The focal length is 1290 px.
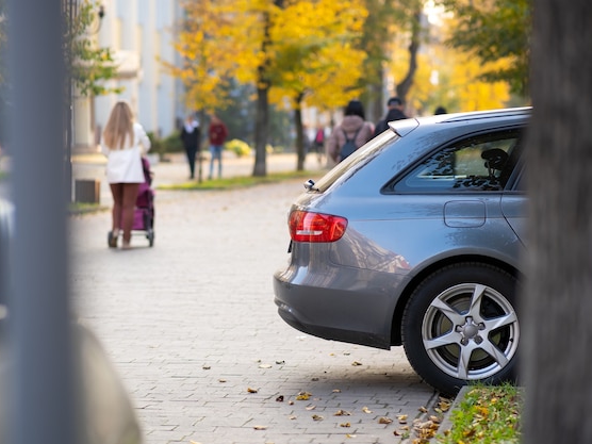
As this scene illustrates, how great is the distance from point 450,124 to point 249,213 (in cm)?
1569

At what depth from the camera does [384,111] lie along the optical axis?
5942 cm

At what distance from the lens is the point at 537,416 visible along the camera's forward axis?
10.0ft

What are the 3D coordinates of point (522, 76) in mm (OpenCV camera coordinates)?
(5056, -3260, 28923)

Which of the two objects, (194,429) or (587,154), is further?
(194,429)

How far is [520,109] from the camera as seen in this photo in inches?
299

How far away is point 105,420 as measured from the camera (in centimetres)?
369

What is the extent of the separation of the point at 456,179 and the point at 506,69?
2741 cm

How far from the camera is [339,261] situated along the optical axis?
721 centimetres

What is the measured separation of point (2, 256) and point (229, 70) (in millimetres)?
36347

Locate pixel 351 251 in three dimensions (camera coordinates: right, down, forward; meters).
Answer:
(0.31, 0.17, 7.19)

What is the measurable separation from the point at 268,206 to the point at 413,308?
18192mm

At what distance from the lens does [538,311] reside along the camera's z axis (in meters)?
3.04

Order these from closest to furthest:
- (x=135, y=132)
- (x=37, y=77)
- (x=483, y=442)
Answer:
(x=37, y=77)
(x=483, y=442)
(x=135, y=132)

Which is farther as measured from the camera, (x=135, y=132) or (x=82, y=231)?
(x=135, y=132)

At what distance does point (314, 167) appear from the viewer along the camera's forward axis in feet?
169

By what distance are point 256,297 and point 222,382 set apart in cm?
386

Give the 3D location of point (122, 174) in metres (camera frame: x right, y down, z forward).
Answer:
(-2.06, -0.57, 15.38)

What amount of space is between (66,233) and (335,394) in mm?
4987

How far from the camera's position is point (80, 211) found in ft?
10.1

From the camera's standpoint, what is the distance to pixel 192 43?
38178mm

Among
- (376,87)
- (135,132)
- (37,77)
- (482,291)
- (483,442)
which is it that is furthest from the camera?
(376,87)

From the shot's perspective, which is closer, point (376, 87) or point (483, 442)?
point (483, 442)
